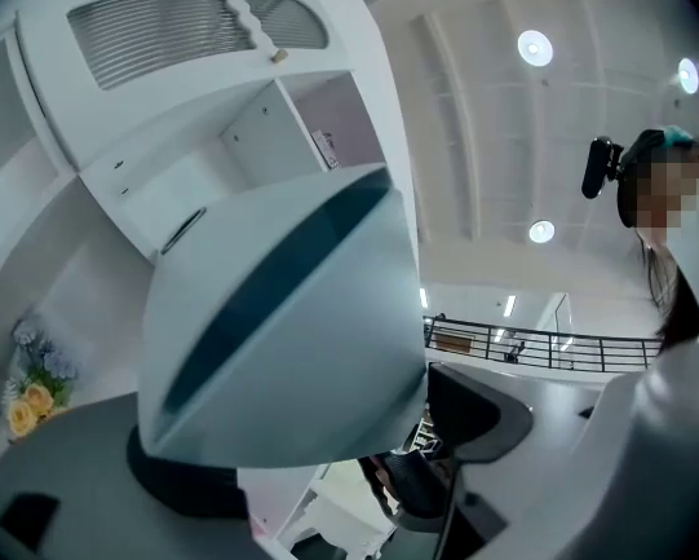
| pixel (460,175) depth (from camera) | 14.1 feet |
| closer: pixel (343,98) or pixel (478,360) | Pixel (343,98) |
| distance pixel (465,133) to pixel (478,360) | 16.5 feet |
